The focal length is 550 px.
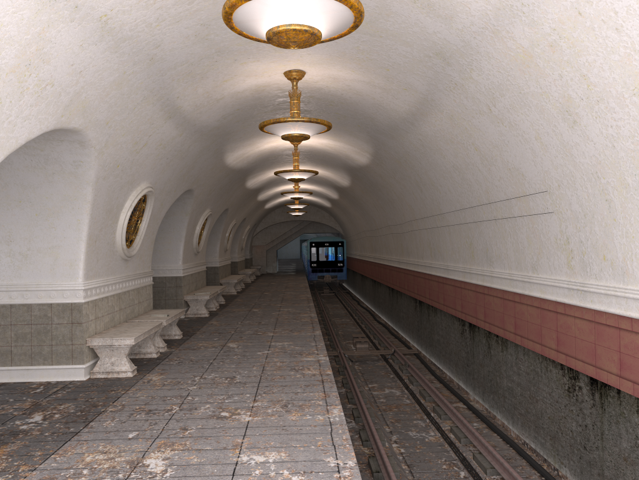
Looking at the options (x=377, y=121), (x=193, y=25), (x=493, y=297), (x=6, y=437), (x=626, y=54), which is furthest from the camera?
(x=377, y=121)

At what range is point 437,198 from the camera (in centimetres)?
1011

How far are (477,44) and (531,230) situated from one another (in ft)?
8.16

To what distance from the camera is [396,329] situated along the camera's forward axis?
55.4ft

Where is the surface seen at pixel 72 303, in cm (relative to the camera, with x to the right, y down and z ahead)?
(-311, 80, 697)

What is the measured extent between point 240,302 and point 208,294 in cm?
300

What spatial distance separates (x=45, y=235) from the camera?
6923mm

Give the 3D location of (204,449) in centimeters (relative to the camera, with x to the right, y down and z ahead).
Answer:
(-93, 170, 449)

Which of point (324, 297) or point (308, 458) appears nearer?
point (308, 458)

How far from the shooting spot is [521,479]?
5676 mm

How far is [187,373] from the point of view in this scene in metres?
7.22

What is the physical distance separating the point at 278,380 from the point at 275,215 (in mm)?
25128

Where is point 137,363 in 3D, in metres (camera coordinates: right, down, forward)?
(-2.60, 1.76, 7.91)

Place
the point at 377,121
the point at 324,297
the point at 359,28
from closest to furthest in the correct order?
the point at 359,28 < the point at 377,121 < the point at 324,297

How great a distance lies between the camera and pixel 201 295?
13112 millimetres

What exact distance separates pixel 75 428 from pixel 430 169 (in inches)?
265

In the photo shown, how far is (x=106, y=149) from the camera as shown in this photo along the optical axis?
6.48 m

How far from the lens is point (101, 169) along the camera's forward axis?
21.8 ft

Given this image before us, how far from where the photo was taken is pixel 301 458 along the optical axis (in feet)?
14.0

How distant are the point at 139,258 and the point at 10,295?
2654 mm

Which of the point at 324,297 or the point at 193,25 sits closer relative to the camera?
the point at 193,25

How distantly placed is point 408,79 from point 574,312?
333 centimetres

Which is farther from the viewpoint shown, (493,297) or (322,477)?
(493,297)
